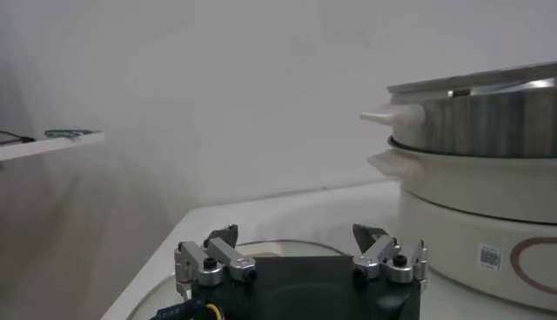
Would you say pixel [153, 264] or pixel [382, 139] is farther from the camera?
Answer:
pixel [382, 139]
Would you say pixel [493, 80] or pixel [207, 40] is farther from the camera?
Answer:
pixel [207, 40]
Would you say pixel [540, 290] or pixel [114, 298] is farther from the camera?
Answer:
pixel [114, 298]
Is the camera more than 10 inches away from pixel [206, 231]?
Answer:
yes
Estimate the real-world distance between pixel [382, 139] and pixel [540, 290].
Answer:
18.1 inches
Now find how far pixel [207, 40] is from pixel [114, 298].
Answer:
27.2 inches
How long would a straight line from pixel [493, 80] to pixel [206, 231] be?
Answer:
18.9 inches
